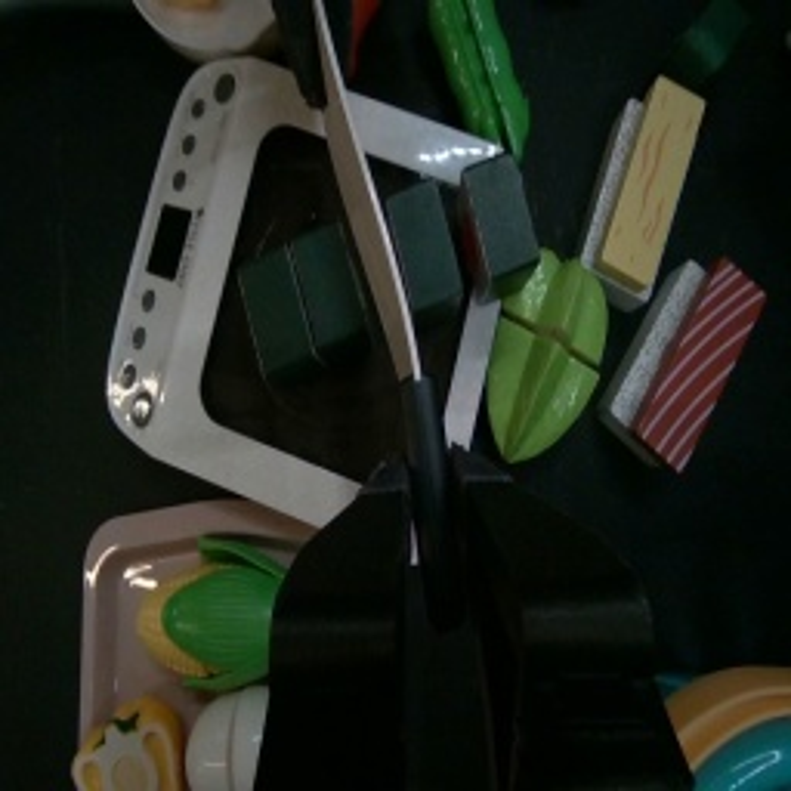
Operator: Not the length, the width: how wide is the tan block seen at column 644, row 171?
Robot: 0.041 meters.
Operator: camera to the tan block seen at column 644, row 171 distance pls
Robot: 0.248 meters.
Operator: How far away from the viewer does the striped block seen at column 706, row 341 sit?
Robot: 0.240 meters.
